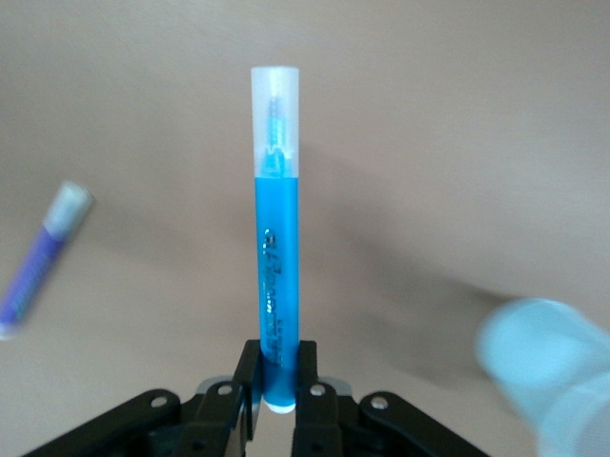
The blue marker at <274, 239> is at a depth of 124 millimeters.
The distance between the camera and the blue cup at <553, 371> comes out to 300 millimeters.
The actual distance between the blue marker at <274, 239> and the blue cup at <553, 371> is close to 299 millimeters.
